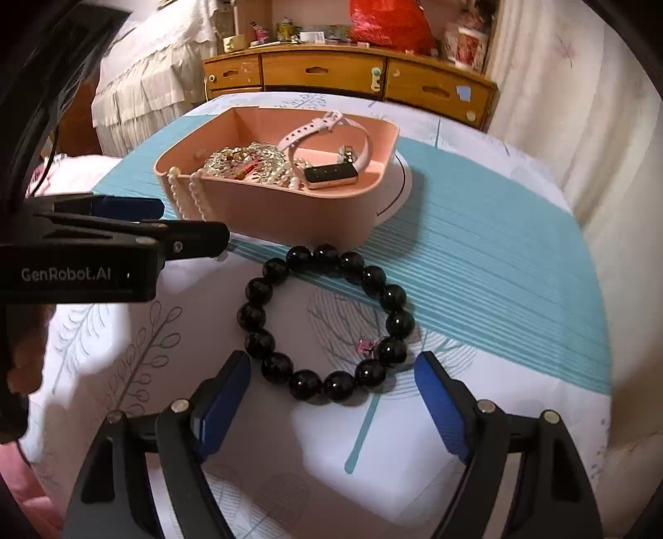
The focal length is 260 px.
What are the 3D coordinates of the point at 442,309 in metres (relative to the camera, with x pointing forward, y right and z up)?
(0.137, 0.064, -0.014)

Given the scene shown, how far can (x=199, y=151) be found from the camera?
0.612 ft

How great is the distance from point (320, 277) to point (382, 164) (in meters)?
0.135

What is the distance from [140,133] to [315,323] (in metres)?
1.712

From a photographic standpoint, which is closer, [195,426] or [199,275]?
[195,426]

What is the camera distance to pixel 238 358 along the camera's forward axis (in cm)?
10.1

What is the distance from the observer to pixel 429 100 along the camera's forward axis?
60.1 cm

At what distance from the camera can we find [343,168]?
0.191 metres

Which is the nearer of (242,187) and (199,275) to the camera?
(242,187)

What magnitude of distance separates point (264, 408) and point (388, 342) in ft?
0.220

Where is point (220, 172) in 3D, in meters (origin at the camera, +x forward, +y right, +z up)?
(0.176, -0.090, 0.091)

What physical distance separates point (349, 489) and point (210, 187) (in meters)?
0.178

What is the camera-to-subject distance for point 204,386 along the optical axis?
80 millimetres

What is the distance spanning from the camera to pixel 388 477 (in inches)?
3.55

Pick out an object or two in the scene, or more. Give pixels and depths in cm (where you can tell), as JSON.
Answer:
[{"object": "pink tray", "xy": [257, 207], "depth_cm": 13.8}, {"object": "black bead bracelet", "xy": [325, 324]}, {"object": "teal striped band", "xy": [497, 265]}, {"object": "pink watch", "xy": [327, 166], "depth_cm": 19.0}, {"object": "white round plate", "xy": [404, 183], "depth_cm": 20.1}]

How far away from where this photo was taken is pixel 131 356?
0.115 m

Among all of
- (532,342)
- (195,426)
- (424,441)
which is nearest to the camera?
(195,426)

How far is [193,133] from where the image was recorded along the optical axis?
0.171 meters
